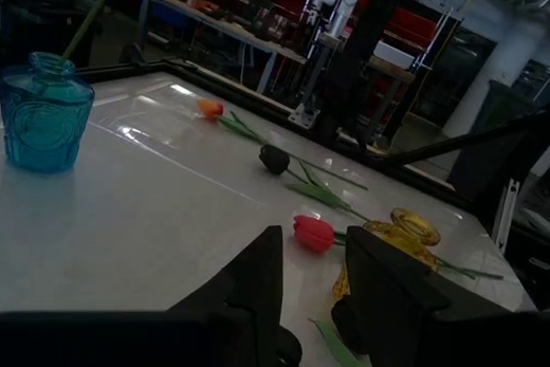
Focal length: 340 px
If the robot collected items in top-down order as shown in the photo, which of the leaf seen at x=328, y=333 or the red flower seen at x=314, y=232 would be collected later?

the leaf

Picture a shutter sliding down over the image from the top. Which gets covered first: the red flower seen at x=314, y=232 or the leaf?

the red flower

